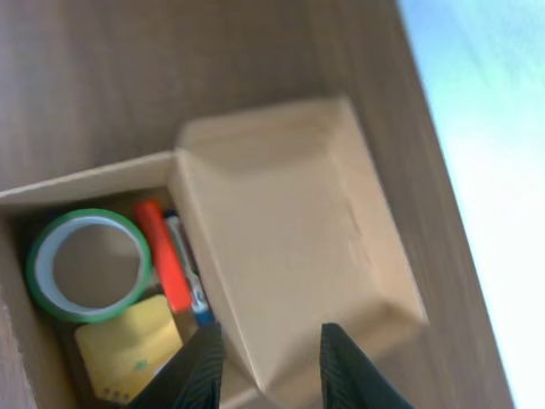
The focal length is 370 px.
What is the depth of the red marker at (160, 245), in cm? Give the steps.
Real span ≈ 10.2 cm
Opposite edges: (144, 202), (184, 310)
Apparent span = sqrt((184 - 144)^2 + (310 - 202)^2) = 115 px
Depth = focal length * real span / apparent span = 370 * 10.2 / 115 = 32.8 cm
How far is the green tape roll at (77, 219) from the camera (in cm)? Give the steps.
Real span ≈ 8.9 cm
Opposite edges: (88, 209), (88, 322)
Apparent span = 322 - 209 = 113 px
Depth = focal length * real span / apparent span = 370 * 8.9 / 113 = 29.1 cm
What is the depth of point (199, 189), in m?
0.278
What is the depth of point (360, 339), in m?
0.296
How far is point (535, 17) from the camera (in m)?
0.380
